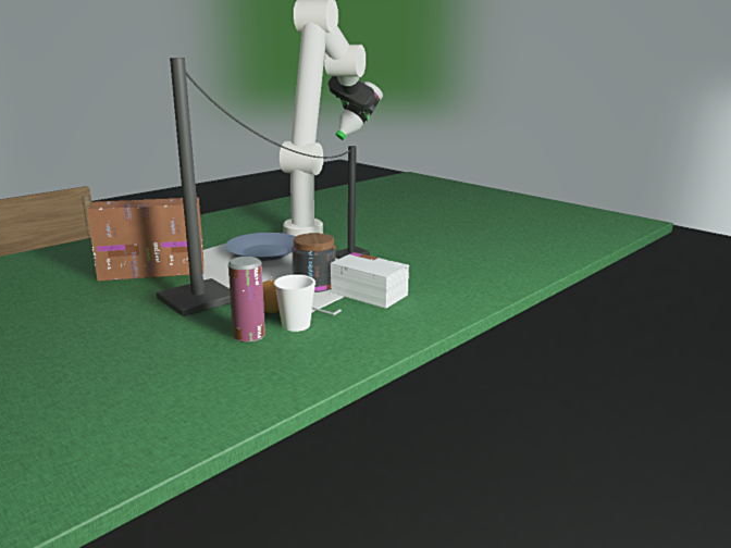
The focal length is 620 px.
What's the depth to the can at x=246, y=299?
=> about 38.1 inches
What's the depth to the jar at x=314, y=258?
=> about 45.9 inches
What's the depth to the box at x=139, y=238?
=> about 48.3 inches
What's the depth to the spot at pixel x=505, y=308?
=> about 45.3 inches
